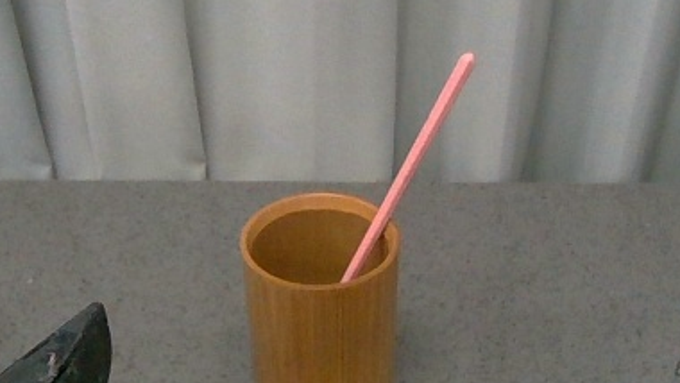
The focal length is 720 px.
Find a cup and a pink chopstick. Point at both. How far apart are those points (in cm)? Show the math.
Cup: pixel (323, 333), depth ≈ 34.8 cm
Pink chopstick: pixel (442, 108), depth ≈ 35.9 cm
Offset across the image ≈ 12.6 cm
Depth offset = 35.9 - 34.8 = 1.1 cm
Distance = √(offset across the image² + depth offset²) = √(12.6² + 1.1²) = 12.6 cm
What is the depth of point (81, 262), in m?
0.553
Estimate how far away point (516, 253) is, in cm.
56.3
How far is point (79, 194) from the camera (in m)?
0.631
